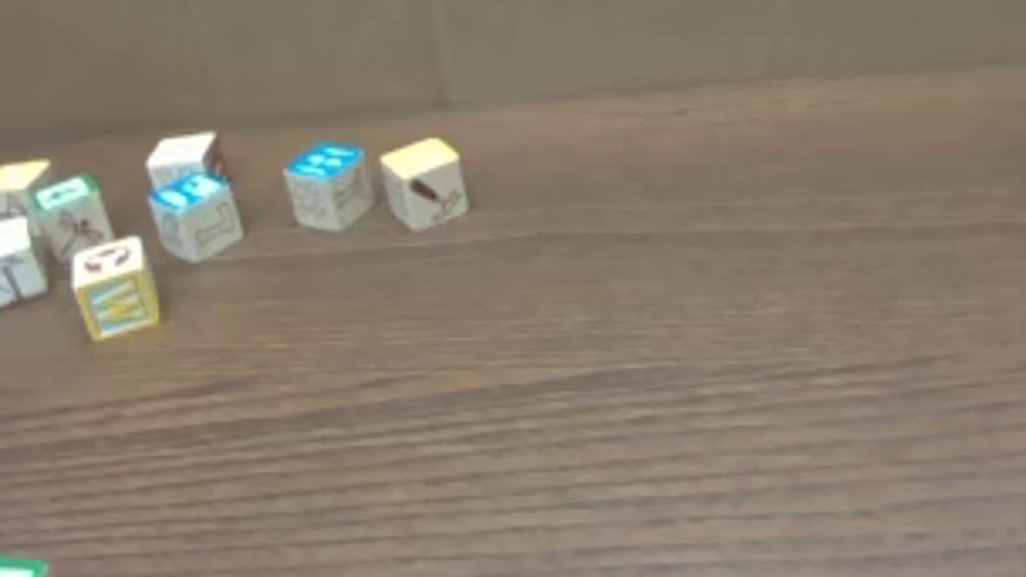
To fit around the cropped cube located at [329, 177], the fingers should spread 4.1 cm.
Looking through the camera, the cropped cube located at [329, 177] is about 53.0 cm away.
